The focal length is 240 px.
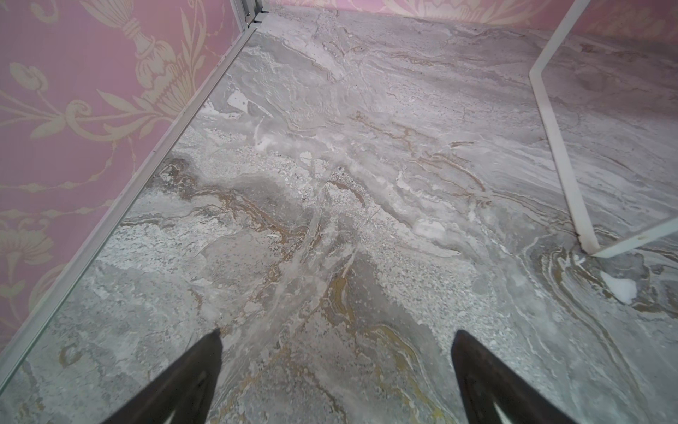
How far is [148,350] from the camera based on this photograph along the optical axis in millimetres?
155

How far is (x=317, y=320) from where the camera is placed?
16.0 centimetres

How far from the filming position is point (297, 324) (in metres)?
0.159

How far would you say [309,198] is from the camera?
8.03 inches

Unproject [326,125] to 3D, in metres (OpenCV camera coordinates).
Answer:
(-0.011, -0.079, 0.243)

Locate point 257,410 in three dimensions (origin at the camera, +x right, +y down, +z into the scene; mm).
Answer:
(-46, 111, 139)

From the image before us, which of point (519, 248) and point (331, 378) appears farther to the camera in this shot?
point (519, 248)

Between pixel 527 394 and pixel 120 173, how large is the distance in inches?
14.36

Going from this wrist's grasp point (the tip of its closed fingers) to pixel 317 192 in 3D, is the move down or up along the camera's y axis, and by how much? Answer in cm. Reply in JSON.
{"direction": "up", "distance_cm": 6.3}

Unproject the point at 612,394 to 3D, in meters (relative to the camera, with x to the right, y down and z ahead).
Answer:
(0.161, 0.101, 0.138)

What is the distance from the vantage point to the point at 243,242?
7.38 inches

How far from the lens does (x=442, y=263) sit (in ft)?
0.575

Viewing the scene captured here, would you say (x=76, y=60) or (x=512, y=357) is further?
(x=76, y=60)

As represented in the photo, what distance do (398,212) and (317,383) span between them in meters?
0.126

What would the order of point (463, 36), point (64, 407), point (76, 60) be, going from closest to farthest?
1. point (64, 407)
2. point (76, 60)
3. point (463, 36)

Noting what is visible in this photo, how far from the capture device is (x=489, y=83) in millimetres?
266

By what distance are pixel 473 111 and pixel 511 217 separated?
11.5 centimetres

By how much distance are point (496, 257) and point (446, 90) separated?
0.177 meters

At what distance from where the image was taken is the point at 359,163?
0.220 metres

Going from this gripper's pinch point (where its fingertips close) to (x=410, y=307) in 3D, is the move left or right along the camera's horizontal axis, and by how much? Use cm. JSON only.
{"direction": "right", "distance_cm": 5.0}

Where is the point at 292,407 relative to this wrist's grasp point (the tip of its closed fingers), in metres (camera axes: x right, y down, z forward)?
(-0.026, 0.059, 0.044)

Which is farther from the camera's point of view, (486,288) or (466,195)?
(466,195)

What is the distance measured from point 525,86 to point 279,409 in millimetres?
359

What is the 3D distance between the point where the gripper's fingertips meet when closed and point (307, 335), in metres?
0.070

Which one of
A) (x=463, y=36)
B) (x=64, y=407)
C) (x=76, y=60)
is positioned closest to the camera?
(x=64, y=407)

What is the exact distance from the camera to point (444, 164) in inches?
8.52

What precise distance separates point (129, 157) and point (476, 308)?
0.369 metres
